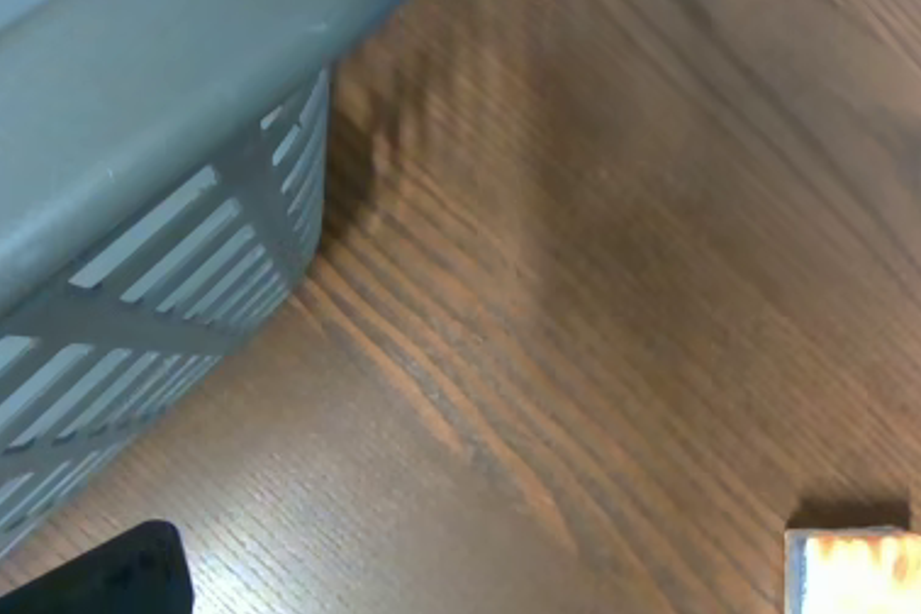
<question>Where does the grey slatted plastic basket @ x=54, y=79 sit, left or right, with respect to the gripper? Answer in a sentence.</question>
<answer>Relative to the end effector, the grey slatted plastic basket @ x=54, y=79 falls on the left.</answer>
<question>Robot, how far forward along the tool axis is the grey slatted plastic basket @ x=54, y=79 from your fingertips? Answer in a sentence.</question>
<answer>The along-axis distance from the fingertips to the grey slatted plastic basket @ x=54, y=79 works out to 0.011 m.</answer>
